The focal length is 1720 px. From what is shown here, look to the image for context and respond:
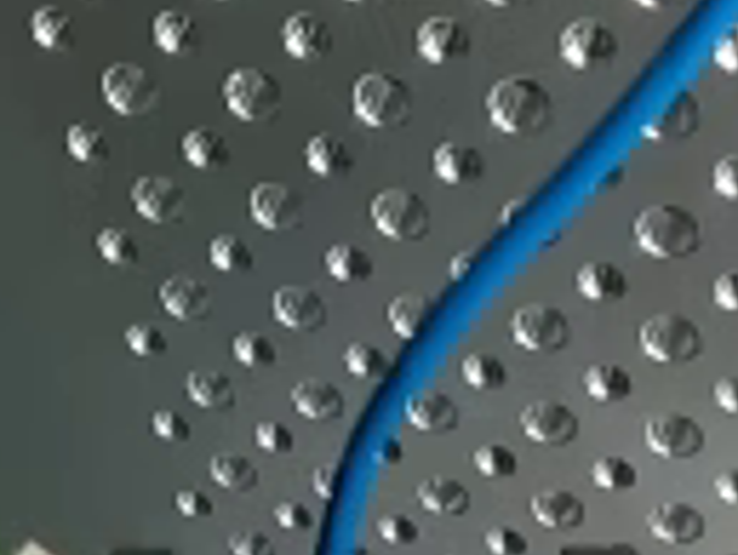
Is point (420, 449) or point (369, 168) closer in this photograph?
point (369, 168)

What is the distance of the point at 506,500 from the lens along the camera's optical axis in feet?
0.988

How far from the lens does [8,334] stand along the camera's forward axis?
12.25 inches

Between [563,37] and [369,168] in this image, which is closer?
[563,37]

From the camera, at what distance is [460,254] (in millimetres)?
268

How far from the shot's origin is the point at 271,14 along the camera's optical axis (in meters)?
0.251

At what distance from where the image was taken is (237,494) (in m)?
0.320

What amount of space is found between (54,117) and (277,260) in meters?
0.042

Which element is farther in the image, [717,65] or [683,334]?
[683,334]

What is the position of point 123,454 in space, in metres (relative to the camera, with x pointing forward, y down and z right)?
(0.323, 0.034, -0.047)

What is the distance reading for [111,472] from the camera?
0.328m

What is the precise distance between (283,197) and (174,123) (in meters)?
0.021

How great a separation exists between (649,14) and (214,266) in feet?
0.287

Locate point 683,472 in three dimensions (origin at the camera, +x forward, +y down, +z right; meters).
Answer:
(0.284, 0.032, 0.052)

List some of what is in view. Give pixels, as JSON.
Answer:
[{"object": "blue cable", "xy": [609, 123]}]

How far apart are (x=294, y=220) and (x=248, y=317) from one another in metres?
0.023

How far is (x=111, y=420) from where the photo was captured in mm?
318

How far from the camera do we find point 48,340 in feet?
1.016
